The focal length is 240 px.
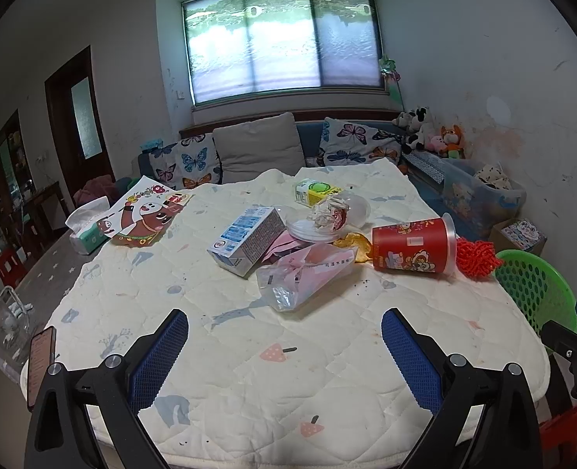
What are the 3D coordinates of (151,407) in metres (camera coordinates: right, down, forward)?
(-0.140, 0.177, 0.168)

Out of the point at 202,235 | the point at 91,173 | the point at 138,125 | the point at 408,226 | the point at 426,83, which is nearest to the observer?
the point at 408,226

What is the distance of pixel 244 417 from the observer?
0.552 ft

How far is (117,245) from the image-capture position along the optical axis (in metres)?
0.46

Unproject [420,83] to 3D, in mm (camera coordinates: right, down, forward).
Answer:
(1057, -1210, 1421)

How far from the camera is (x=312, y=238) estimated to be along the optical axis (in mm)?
347

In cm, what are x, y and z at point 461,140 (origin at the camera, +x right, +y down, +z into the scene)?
(110.5, -60.7, 114.8)

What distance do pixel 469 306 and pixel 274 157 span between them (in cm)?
152.2

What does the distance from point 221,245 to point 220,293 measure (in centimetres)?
6.9

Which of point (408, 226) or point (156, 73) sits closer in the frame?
point (408, 226)

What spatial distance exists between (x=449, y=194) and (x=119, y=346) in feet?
4.54

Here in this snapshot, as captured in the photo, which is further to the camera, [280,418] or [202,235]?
[202,235]

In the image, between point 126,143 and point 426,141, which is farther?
point 126,143

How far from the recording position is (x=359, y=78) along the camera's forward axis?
207.1 centimetres

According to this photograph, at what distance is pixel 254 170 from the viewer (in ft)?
5.29

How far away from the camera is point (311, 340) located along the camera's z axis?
240mm

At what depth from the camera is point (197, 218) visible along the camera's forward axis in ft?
1.72

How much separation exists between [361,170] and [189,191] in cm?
51.9

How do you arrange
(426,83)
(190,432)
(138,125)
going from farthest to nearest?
1. (138,125)
2. (426,83)
3. (190,432)

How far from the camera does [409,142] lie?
4.940ft

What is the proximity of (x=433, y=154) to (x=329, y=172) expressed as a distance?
1.12 m

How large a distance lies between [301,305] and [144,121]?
2168 mm

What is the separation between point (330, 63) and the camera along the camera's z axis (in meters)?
2.00
